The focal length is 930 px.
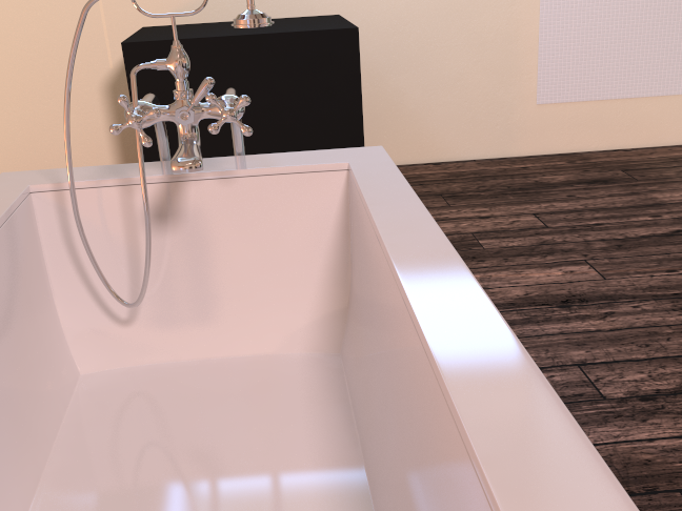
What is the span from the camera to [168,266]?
188 cm

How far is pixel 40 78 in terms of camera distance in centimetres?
459

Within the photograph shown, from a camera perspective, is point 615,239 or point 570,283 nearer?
point 570,283

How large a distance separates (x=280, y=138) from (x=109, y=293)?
1.88 m

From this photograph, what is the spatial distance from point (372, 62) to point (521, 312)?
87.6 inches

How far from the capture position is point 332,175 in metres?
1.88

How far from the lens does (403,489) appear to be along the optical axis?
120cm

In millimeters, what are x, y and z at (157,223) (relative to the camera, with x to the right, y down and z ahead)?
(-365, -63, 1865)

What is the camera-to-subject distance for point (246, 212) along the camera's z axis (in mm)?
1877

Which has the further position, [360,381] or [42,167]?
[42,167]

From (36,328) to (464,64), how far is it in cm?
345

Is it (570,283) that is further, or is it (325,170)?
(570,283)

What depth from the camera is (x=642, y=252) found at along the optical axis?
332 centimetres

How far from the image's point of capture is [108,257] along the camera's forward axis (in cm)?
187

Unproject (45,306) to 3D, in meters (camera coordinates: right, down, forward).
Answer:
(-0.57, 0.10, 1.79)

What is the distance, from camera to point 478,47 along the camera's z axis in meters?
4.74

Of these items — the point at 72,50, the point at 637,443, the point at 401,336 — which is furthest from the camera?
the point at 637,443

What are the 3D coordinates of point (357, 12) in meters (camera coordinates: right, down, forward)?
(0.08, -1.17, 4.63)

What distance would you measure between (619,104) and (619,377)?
2839mm

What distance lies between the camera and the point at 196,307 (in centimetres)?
189

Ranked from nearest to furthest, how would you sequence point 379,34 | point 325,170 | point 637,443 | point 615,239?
point 325,170
point 637,443
point 615,239
point 379,34

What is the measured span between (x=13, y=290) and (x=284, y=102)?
215cm

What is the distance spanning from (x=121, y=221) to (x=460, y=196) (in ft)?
8.39
